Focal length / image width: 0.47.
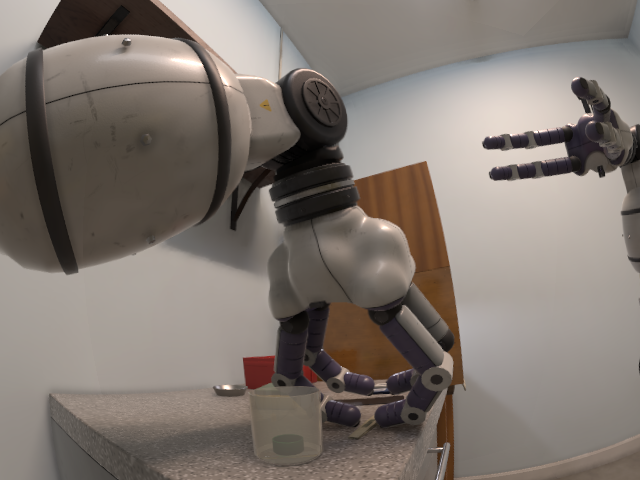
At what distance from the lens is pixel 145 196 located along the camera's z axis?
0.426 feet

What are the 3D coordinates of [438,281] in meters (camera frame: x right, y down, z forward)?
(0.302, 0.106, 0.723)

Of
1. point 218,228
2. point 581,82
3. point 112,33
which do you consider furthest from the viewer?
point 218,228

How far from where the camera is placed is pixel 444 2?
1.280 m

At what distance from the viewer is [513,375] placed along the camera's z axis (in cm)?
112.9

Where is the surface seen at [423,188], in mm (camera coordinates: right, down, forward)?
(292, -145, 809)

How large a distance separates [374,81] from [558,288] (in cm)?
176.8

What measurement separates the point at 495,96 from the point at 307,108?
6.186 feet

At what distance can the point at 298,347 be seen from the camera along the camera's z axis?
0.293 m

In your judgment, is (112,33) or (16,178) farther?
(112,33)

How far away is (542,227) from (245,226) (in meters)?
1.404

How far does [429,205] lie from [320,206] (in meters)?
0.617

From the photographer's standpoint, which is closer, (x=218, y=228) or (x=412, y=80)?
(x=218, y=228)

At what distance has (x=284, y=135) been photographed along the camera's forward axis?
227 mm

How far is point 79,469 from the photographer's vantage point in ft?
0.690

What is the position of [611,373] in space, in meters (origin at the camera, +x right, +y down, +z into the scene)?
(1.415, 0.648, 0.866)

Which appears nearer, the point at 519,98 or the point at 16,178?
the point at 16,178

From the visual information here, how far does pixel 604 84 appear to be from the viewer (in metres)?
1.163

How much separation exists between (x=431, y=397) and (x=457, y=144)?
1669mm

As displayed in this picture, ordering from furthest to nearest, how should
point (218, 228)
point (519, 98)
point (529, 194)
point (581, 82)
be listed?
point (519, 98) > point (529, 194) > point (218, 228) > point (581, 82)

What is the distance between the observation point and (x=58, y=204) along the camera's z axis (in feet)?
0.312

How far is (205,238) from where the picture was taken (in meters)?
0.724

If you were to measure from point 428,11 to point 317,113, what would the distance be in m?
1.794
